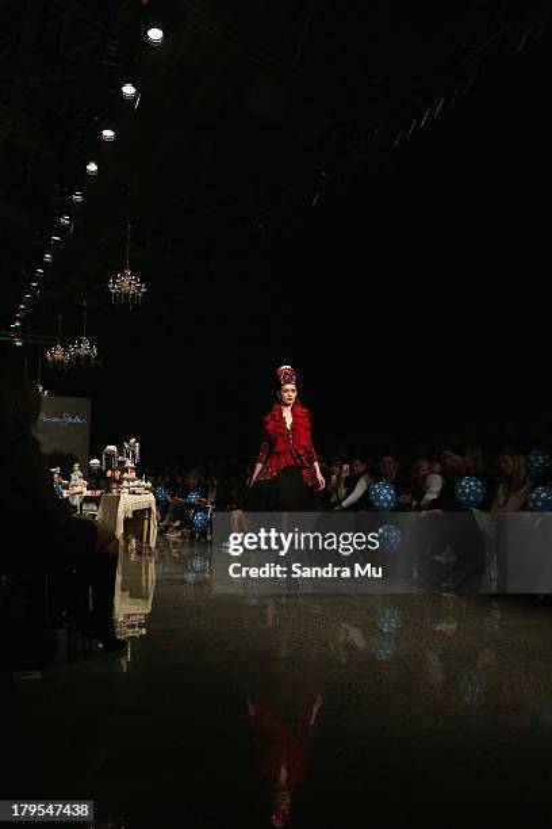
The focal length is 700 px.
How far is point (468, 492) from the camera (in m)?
4.78
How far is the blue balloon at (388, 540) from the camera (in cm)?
518.4
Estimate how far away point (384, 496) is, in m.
5.51
